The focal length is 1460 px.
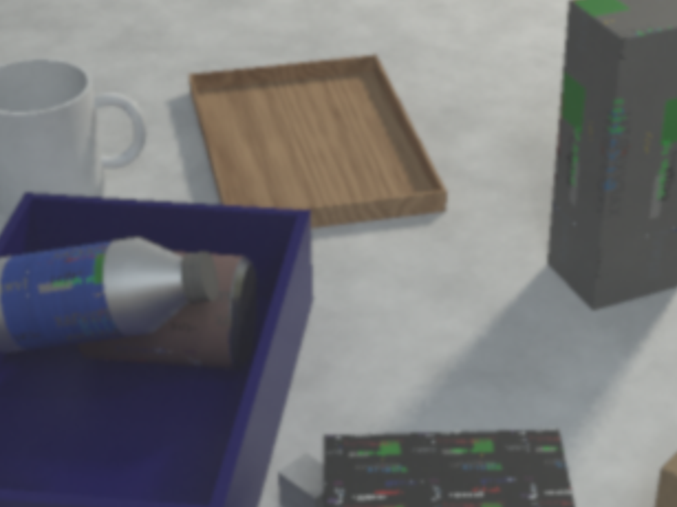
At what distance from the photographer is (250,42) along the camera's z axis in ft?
4.535

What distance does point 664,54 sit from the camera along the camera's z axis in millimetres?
923

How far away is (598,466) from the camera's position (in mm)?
886

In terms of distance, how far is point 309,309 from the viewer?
102.1cm

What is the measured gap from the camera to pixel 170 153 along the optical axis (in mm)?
1213

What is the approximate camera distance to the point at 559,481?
75.6cm

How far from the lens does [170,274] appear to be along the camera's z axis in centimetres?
87.2
